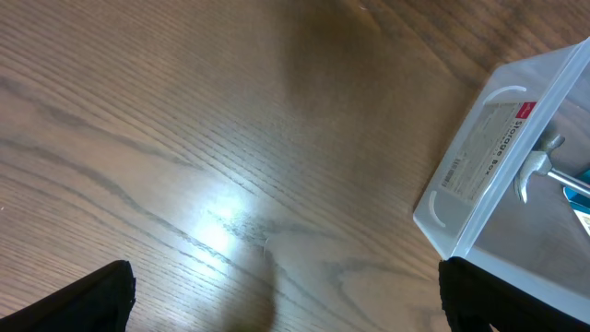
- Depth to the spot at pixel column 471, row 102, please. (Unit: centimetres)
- 27.3 centimetres
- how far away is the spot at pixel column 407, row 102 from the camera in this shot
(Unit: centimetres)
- 27.1 centimetres
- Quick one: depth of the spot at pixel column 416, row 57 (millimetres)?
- 264 millimetres
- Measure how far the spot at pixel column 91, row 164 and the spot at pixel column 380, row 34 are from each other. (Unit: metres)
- 0.287 metres
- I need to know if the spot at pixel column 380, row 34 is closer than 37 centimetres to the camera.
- Yep
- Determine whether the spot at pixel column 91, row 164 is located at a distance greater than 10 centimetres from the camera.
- Yep
